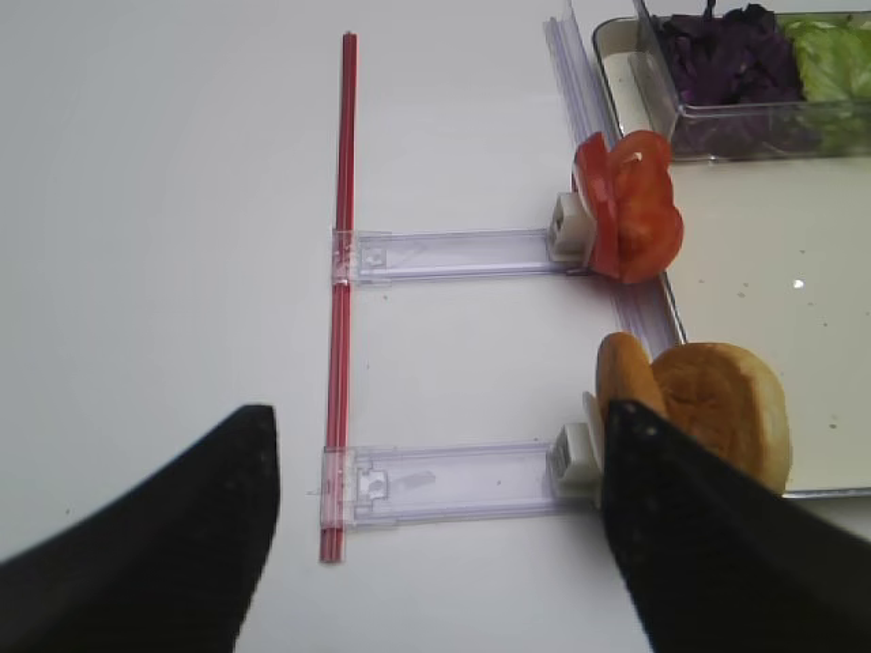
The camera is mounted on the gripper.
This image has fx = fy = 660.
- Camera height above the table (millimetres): 329
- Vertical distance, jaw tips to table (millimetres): 213
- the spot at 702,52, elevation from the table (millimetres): 36
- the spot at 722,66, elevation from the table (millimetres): 35
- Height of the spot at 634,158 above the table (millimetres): 49
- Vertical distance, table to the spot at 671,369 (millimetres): 48
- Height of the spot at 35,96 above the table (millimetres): 0
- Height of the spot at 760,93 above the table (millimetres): 27
